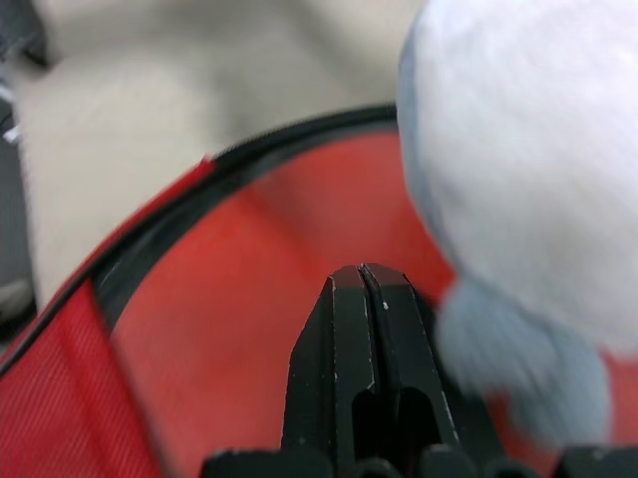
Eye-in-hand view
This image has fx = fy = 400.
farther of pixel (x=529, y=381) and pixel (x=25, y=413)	pixel (x=25, y=413)
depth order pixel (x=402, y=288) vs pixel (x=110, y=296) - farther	pixel (x=110, y=296)
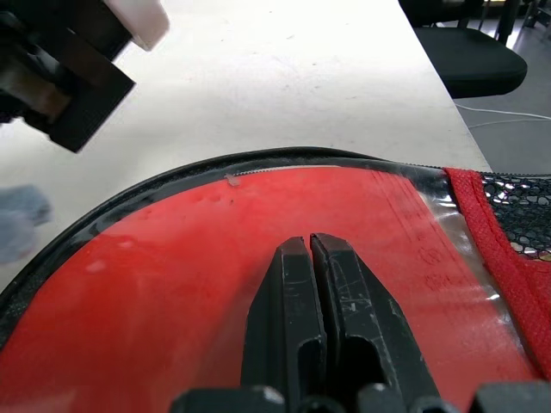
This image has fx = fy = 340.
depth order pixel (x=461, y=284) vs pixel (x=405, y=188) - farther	pixel (x=405, y=188)
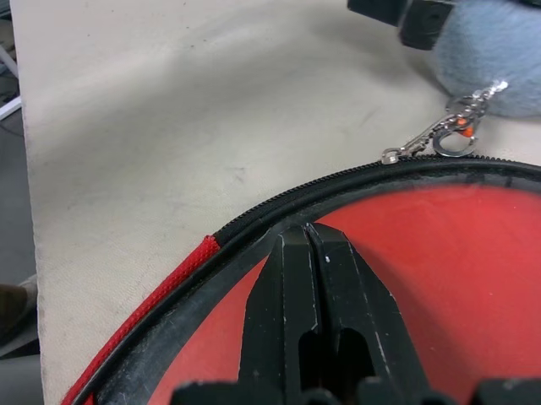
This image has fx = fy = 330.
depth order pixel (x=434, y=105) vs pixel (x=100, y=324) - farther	pixel (x=434, y=105)
